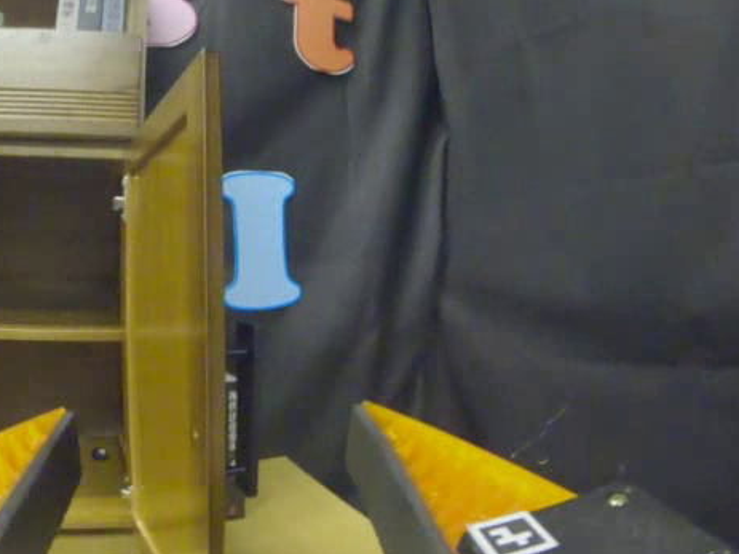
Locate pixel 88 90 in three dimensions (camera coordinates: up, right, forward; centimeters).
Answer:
(22.0, -28.6, 43.9)

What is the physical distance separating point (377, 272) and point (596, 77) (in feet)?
2.146

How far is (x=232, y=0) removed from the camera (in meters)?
0.923

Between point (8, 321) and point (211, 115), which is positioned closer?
point (211, 115)

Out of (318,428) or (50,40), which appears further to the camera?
(318,428)

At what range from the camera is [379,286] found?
1099 millimetres

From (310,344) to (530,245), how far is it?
0.500m

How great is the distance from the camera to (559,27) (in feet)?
3.157

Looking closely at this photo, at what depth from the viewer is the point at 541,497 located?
114 millimetres

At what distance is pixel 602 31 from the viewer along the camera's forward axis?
2.895 ft

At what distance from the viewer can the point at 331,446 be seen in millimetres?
1059

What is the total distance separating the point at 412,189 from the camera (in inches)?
46.34

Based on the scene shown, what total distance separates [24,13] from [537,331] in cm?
121.4

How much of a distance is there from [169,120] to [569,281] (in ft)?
2.769

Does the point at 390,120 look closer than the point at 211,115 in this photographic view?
No

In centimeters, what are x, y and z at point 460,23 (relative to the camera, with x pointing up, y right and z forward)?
(71.8, 28.3, 117.5)

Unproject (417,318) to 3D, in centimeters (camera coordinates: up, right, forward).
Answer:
(-11.0, 11.4, 118.5)

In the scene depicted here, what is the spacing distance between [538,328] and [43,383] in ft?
3.052

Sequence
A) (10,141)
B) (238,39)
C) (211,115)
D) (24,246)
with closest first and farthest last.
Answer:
(211,115)
(10,141)
(24,246)
(238,39)

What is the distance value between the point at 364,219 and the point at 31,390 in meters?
0.756

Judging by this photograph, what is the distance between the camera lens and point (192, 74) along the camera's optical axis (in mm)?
276

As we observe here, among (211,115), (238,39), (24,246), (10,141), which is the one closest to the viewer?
(211,115)

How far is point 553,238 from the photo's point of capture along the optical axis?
3.242 feet
